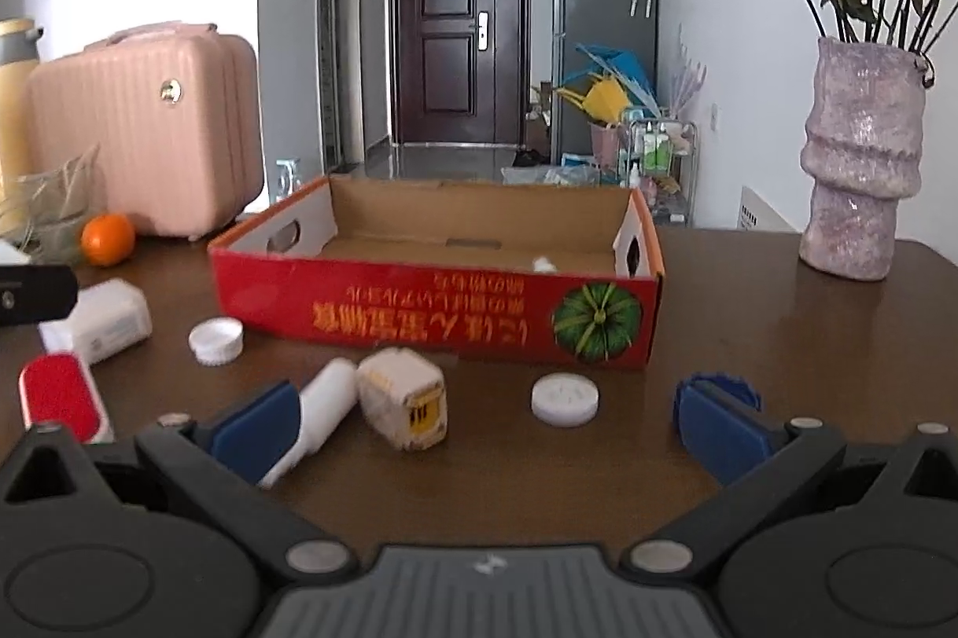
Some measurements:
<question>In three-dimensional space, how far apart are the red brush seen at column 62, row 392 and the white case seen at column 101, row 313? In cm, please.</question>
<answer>9.8 centimeters</answer>
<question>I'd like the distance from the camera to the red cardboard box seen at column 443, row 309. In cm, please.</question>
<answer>38.7 centimeters</answer>
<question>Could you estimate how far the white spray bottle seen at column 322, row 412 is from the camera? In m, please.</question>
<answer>0.303 meters</answer>
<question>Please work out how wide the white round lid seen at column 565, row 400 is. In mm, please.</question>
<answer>40 millimeters</answer>
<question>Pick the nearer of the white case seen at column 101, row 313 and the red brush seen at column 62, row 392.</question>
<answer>the red brush</answer>
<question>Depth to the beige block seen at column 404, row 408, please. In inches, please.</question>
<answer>11.7 inches</answer>
